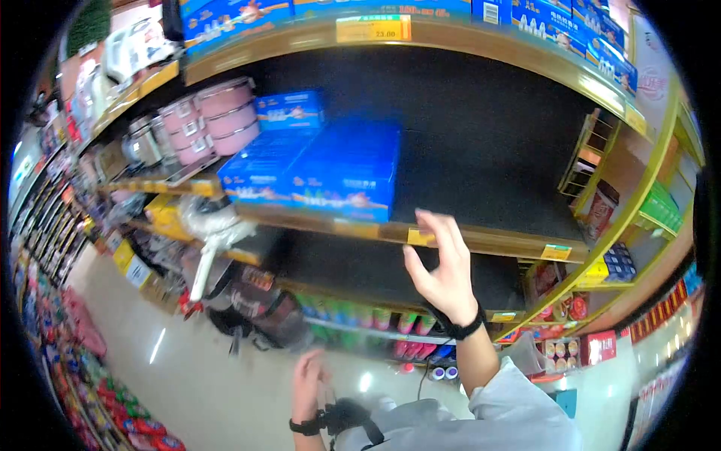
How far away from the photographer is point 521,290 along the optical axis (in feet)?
2.236

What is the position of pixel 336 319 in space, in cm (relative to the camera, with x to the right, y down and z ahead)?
(-10.5, 41.5, 96.4)

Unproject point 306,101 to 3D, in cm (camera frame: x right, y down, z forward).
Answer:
(-13.0, -30.0, 48.9)

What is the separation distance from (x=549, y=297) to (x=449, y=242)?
67.7 cm

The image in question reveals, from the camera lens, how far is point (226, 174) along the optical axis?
0.438 m

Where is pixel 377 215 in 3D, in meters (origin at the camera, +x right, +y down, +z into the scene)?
(0.031, -0.020, 0.426)

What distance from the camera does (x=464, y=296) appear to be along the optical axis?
0.269 metres

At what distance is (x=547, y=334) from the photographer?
3.043 ft

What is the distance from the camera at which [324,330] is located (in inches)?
44.49

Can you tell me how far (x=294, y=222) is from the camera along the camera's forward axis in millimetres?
496

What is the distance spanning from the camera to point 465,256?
27.7 centimetres

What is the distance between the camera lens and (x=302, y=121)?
0.517m

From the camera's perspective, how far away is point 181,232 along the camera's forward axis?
21.97 inches
